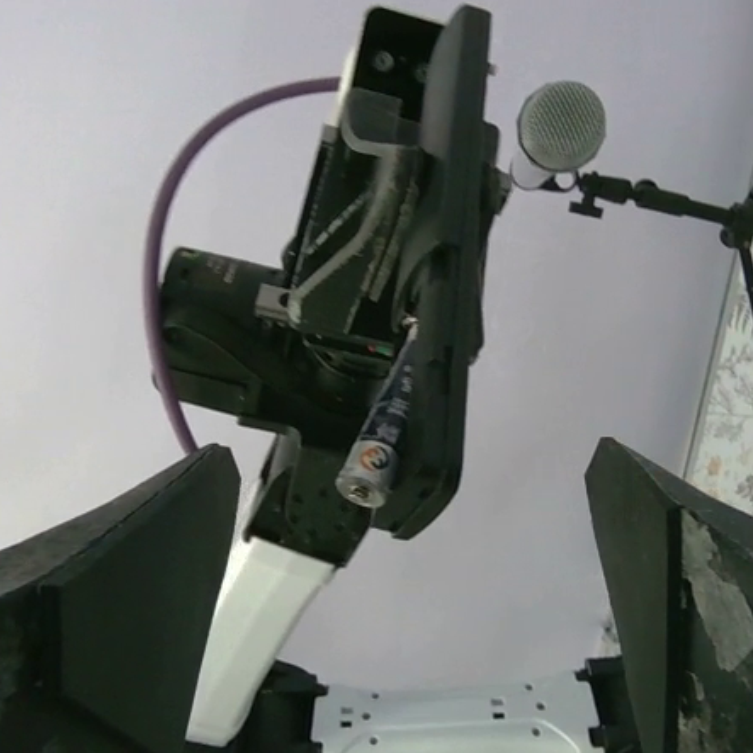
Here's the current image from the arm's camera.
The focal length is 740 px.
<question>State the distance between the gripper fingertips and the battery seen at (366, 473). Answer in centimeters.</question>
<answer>1.0 centimeters in a straight line.</answer>
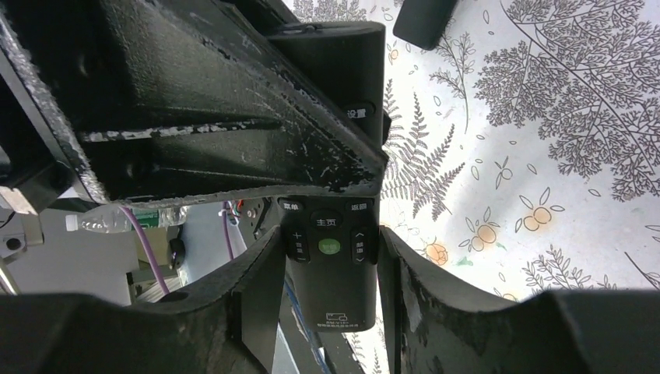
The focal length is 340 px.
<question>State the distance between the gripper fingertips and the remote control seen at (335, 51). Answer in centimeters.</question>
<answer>8.2 centimeters in a straight line.</answer>
